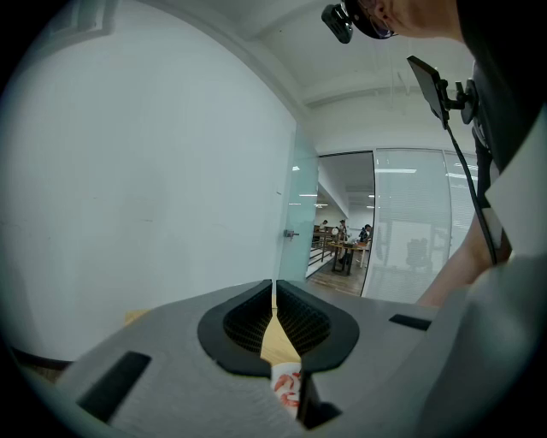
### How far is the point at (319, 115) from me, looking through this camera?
1.99 m

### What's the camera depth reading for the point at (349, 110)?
1.69 m

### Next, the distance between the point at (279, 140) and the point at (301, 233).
1.13 m

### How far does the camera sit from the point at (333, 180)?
2.67 m

